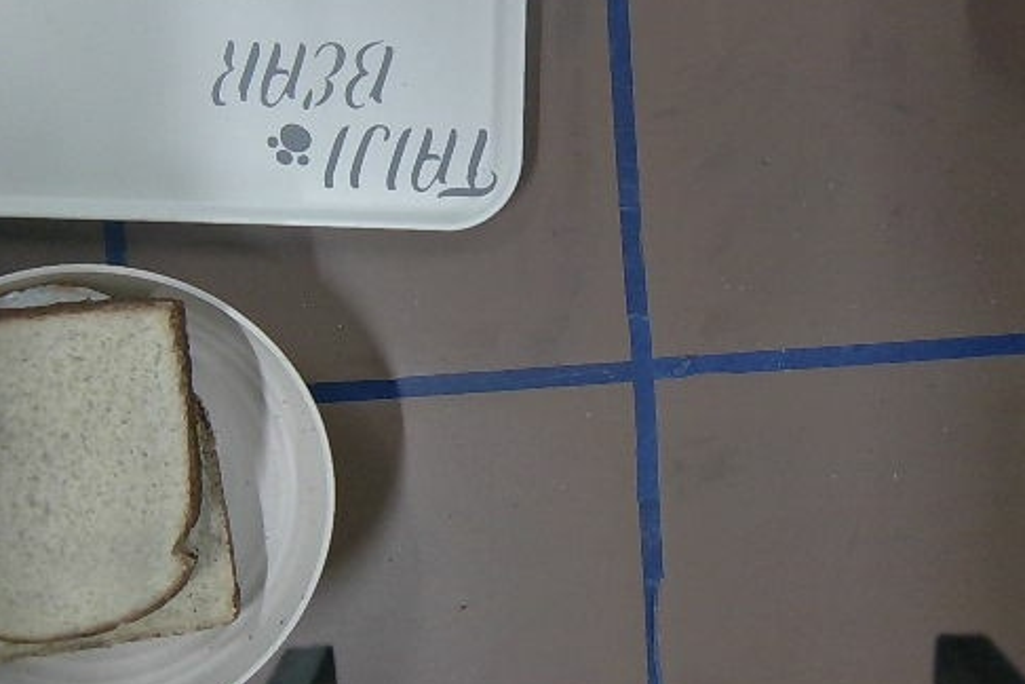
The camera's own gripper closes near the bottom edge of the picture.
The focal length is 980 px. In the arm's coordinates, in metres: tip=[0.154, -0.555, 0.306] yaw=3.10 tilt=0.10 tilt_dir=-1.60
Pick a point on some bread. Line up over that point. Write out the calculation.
Bread: at (49, 419)
Going straight down, the gripper lands at: (586, 424)
Offset right in the picture ≈ -0.226 m
Offset up in the picture ≈ 0.015 m
Picture right, in the arm's axes = (cos(yaw), sin(yaw)) = (cos(3.10), sin(3.10)) = (-0.999, 0.042)
Picture up, in the arm's axes = (-sin(yaw), cos(yaw)) = (-0.042, -0.999)
Move = offset right × picture right + offset up × picture up = -0.226 × (-0.999, 0.042) + 0.015 × (-0.042, -0.999) = (0.225, -0.024) m
Target = tip + move = (0.154, -0.555) + (0.225, -0.024) = (0.379, -0.579) m
Length of the move = √(0.225² + (-0.024)²) = 0.226 m
Lined up before moving (within 0.02 m)? 0.226 ≥ 0.02, so no
